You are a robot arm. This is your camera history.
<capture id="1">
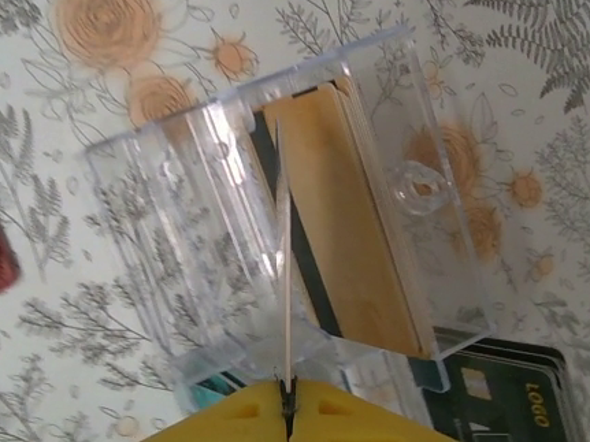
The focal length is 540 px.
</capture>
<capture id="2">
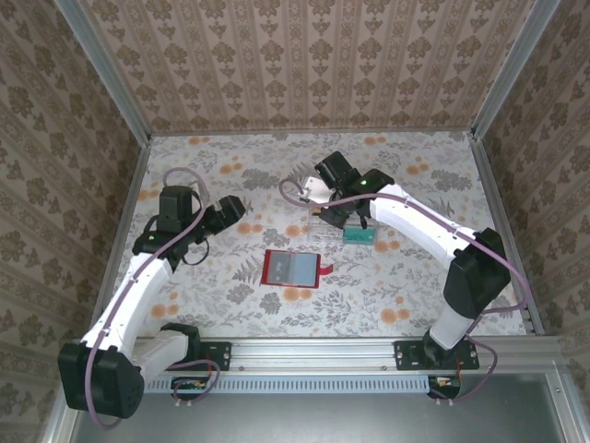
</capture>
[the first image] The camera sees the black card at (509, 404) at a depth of 17.0 centimetres.
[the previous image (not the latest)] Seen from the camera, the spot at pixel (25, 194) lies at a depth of 21.0 centimetres.
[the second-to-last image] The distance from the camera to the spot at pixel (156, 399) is 23.7 centimetres.
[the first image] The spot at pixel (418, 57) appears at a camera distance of 26.4 centimetres.
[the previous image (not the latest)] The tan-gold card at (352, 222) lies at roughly 16.2 centimetres from the camera.
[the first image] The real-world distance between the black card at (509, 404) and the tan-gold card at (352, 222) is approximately 7.7 centimetres.
